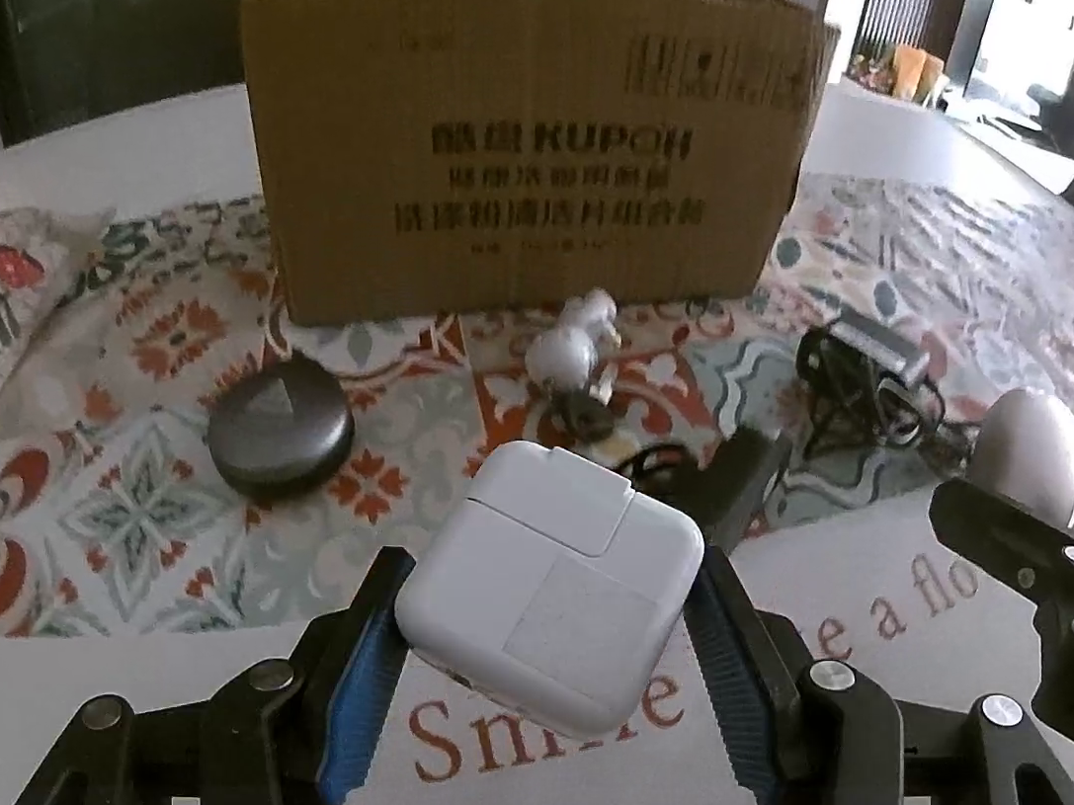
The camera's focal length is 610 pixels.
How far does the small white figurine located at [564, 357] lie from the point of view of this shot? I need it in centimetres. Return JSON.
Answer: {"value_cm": 23.0}
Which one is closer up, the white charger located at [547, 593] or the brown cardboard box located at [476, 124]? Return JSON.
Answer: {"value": "white charger"}
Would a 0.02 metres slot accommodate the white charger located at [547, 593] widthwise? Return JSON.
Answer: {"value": false}
